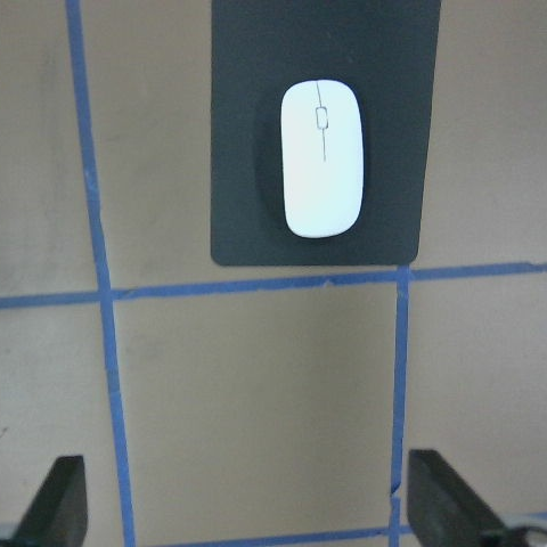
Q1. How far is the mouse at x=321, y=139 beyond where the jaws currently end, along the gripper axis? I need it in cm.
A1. 22.7 centimeters

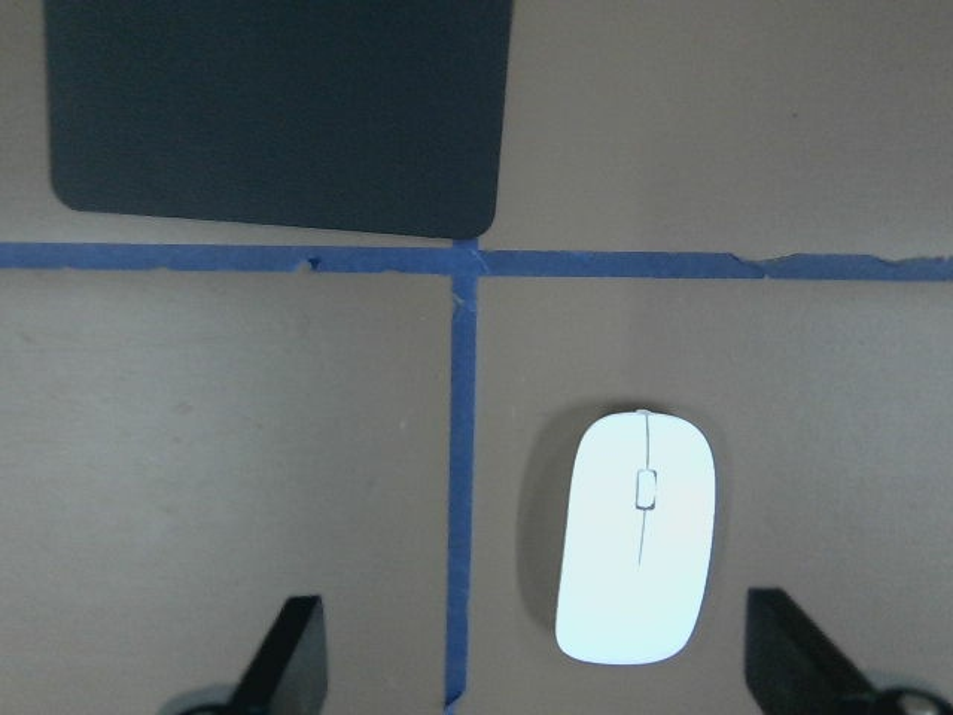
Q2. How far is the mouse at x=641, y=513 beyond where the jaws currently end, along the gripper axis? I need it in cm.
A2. 10.6 centimeters

